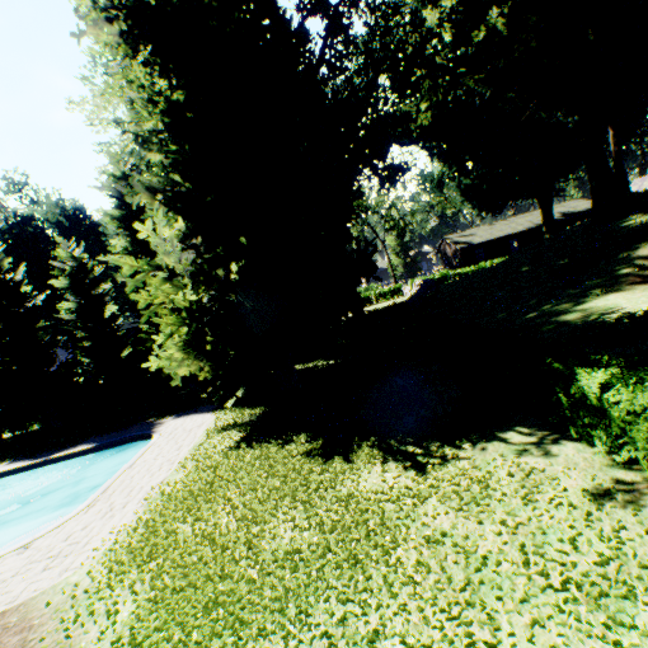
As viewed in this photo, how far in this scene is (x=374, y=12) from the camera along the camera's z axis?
1509 cm

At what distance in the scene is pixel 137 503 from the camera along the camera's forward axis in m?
11.7

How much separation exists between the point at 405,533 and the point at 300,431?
7.25m

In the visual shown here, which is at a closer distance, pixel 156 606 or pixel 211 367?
pixel 156 606

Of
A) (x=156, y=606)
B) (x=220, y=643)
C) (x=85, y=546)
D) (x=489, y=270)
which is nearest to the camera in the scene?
(x=220, y=643)

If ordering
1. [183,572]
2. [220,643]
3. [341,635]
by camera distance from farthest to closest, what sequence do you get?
[183,572] > [220,643] > [341,635]

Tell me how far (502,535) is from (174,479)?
394 inches

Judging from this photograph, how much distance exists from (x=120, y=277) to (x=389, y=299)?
1588 inches

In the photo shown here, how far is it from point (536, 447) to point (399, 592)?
15.9 feet

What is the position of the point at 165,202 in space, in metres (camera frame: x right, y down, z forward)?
(-6.02, -4.54, 15.78)

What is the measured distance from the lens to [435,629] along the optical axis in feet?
16.6

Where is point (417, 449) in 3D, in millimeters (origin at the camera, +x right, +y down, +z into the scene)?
(2410, 3268, 10313)

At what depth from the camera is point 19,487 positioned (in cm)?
2048

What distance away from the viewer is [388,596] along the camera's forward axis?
573 cm

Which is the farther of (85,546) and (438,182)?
(438,182)

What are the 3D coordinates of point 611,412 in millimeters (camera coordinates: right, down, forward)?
(5014, 1566, 7027)

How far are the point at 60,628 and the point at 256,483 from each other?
4895 millimetres

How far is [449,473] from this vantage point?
8677 mm

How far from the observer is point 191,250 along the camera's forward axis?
638 inches

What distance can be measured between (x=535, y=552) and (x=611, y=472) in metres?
2.68

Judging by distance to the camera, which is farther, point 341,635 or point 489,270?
point 489,270

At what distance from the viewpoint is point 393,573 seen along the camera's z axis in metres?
6.24

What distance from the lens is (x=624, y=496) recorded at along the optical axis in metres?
6.61
